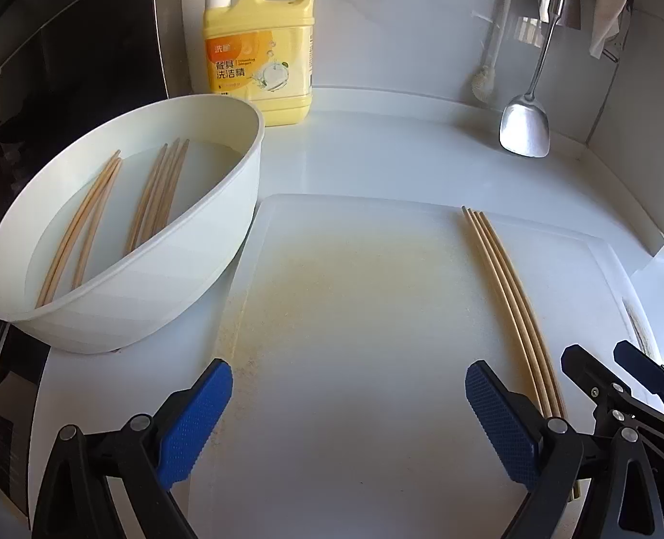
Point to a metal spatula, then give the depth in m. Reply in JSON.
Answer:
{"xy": [527, 121], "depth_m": 0.321}

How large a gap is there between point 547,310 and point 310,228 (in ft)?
0.632

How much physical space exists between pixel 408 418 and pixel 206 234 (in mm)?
145

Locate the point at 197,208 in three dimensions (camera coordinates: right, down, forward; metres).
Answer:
(-0.066, -0.030, 0.133)

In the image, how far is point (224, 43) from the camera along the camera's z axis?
0.855ft

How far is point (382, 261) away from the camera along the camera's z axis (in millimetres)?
201

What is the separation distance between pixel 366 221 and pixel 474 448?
0.175 m

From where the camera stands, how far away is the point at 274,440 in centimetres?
12.7

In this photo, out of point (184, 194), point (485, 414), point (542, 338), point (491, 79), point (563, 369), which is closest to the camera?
point (485, 414)

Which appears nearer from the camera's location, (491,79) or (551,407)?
(551,407)

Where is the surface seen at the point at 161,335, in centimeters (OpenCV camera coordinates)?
(-11.4, 4.3, 16.9)

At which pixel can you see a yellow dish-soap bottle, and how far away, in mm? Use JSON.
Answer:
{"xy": [258, 49], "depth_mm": 274}

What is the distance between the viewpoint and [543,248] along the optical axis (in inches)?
8.62

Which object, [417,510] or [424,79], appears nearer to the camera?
[417,510]

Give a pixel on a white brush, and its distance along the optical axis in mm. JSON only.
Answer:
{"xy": [486, 78], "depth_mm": 338}

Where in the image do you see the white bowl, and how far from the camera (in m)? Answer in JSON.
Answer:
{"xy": [123, 308], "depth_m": 0.127}

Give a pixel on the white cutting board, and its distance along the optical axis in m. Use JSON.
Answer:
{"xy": [359, 323], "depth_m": 0.171}

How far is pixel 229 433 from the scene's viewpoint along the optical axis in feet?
0.420

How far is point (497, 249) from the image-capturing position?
0.208 meters

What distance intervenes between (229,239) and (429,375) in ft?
0.477

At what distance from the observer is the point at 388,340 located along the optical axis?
164 millimetres

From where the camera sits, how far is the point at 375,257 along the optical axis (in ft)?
0.667
